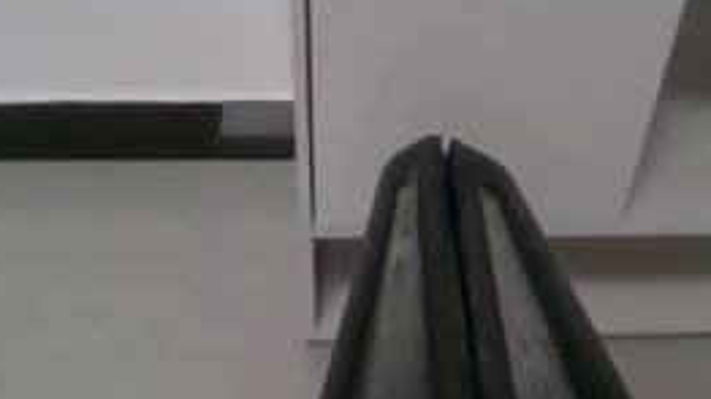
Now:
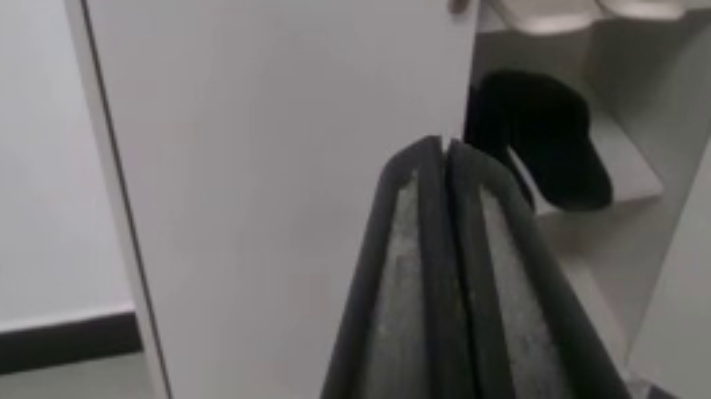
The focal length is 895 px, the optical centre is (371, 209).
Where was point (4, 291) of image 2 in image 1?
[138, 50]
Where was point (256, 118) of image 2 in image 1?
out of view
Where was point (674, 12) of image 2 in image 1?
out of view
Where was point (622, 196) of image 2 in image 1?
out of view
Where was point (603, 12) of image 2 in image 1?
out of view
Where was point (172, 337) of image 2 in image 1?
out of view
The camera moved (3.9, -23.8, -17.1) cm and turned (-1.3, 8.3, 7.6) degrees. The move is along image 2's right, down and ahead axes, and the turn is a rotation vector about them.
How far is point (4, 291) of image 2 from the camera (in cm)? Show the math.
Same point in image 1: (138, 50)
Lens distortion: small
Without the rotation = (138, 50) rotated by (1.3, -8.3, -7.6) degrees = (-30, 63)
Parallax in y = 63 - 291 = -228 px
Pixels from centre = 63 - 209 = -146 px
Depth = (focal length * move down - pixels from centre * move ahead) / parallax = (895 * (-23.8) - (-146) * (-17.1)) / (-228) = (-21301 - 2496.6) / (-228) = -23797.6 / (-228) = 104.4 cm
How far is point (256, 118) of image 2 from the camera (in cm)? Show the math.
Same point in image 1: out of view, so can't triangulate
Depth by eye: about 58.9 cm
